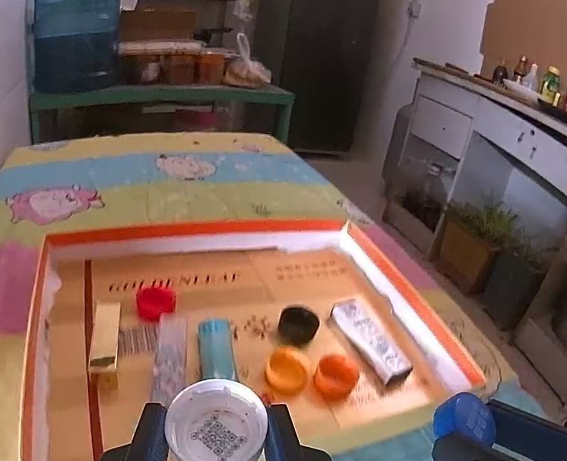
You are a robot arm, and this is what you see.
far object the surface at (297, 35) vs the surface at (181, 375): the surface at (297, 35)
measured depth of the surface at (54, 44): 949 mm
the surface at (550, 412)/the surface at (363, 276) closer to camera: the surface at (363, 276)
